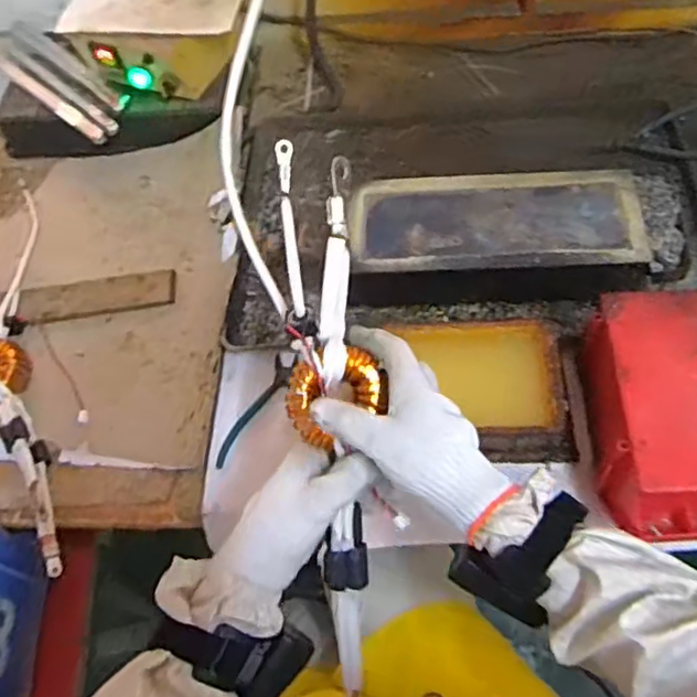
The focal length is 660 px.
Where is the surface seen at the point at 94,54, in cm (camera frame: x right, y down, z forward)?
(-38.0, -44.5, 102.7)

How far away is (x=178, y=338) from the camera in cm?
87.8

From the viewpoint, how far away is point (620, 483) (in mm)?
589

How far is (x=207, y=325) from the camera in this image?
0.871 metres

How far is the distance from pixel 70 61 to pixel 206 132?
0.273m

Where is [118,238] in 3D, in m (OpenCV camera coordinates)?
(-0.320, -0.156, 0.965)

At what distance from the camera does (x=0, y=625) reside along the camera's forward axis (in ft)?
2.359

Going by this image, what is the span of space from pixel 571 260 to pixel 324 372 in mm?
362

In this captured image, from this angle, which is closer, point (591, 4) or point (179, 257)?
point (179, 257)

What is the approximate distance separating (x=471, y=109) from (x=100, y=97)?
1.917ft

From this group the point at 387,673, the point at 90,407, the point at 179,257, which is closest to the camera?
the point at 387,673

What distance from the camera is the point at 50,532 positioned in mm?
753

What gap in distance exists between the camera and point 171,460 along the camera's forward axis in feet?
2.547

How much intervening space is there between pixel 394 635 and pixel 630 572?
0.336 metres

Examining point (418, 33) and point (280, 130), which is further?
point (418, 33)

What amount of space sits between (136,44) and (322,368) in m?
0.703

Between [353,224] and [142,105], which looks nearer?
[353,224]

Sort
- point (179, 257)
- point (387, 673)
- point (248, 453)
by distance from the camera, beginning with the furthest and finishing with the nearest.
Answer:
1. point (179, 257)
2. point (248, 453)
3. point (387, 673)

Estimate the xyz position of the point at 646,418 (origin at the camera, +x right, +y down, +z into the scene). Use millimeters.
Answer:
(270, 63, 580)

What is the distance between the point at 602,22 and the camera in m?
1.061

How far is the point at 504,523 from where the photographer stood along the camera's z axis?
407mm

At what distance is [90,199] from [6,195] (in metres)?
0.156

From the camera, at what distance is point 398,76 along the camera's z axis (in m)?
1.061
